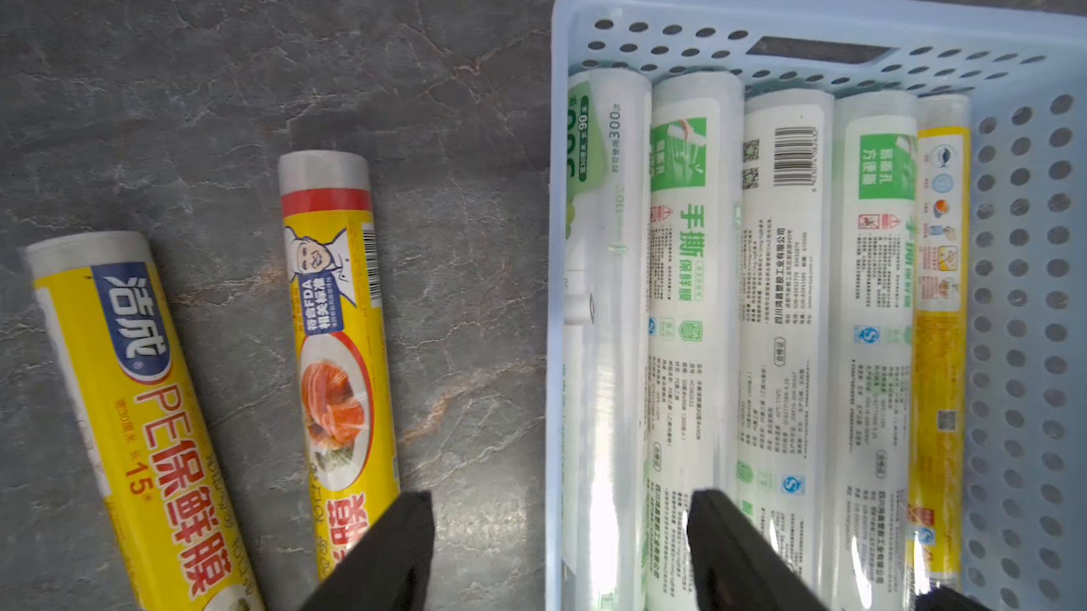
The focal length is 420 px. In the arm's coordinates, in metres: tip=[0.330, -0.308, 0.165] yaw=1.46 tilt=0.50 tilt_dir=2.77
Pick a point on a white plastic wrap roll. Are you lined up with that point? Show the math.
White plastic wrap roll: at (700, 100)
Going straight down, the gripper lands at: (513, 370)
Gap right in the image ≈ 0.084 m
Gap up in the image ≈ 0.128 m
Image right, in the arm's axes = (cos(yaw), sin(yaw)) = (cos(1.46), sin(1.46)) = (0.111, 0.994)
Image up, in the arm's axes = (-sin(yaw), cos(yaw)) = (-0.994, 0.111)
Move = gap right × image right + gap up × image up = 0.084 × (0.111, 0.994) + 0.128 × (-0.994, 0.111) = (-0.118, 0.098) m
Goal = tip + move = (0.330, -0.308) + (-0.118, 0.098) = (0.212, -0.210) m
Length of the move = √((-0.118)² + 0.098²) = 0.153 m
Lined up (within 0.02 m)? 0.153 ≥ 0.02, so no
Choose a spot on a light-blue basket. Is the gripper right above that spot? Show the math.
Light-blue basket: at (1031, 63)
Going straight down, the gripper lands at: (513, 370)
Gap right in the image ≈ 0.231 m
Gap up in the image ≈ 0.140 m
Image right, in the arm's axes = (cos(yaw), sin(yaw)) = (cos(1.46), sin(1.46)) = (0.111, 0.994)
Image up, in the arm's axes = (-sin(yaw), cos(yaw)) = (-0.994, 0.111)
Move = gap right × image right + gap up × image up = 0.231 × (0.111, 0.994) + 0.140 × (-0.994, 0.111) = (-0.114, 0.245) m
Goal = tip + move = (0.330, -0.308) + (-0.114, 0.245) = (0.216, -0.063) m
Length of the move = √((-0.114)² + 0.245²) = 0.270 m
Lined up (within 0.02 m)? 0.270 ≥ 0.02, so no
